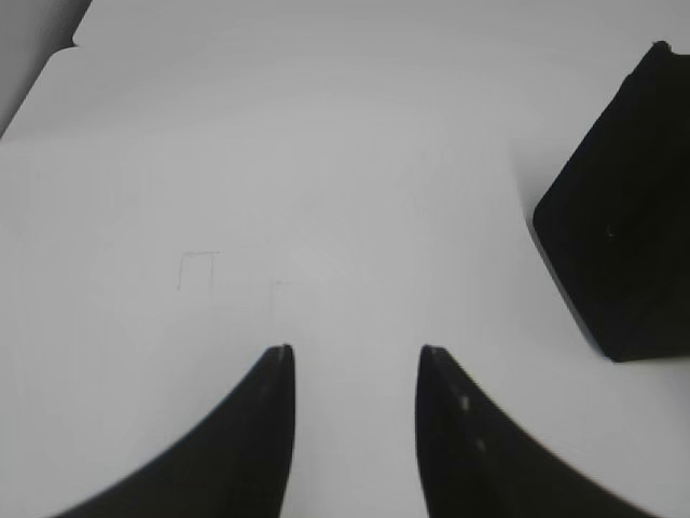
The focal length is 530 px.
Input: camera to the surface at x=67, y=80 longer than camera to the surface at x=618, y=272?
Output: yes
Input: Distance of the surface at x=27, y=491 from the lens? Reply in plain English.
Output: Seen from the camera, the surface at x=27, y=491 lies at a depth of 29.2 centimetres.
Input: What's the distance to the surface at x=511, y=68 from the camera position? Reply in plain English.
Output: In this image, the depth of the surface at x=511, y=68 is roughly 59.9 centimetres.
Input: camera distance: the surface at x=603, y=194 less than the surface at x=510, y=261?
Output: yes
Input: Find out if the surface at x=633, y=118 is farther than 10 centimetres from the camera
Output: yes
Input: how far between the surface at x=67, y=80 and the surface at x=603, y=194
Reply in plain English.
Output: The surface at x=67, y=80 and the surface at x=603, y=194 are 52.8 centimetres apart.
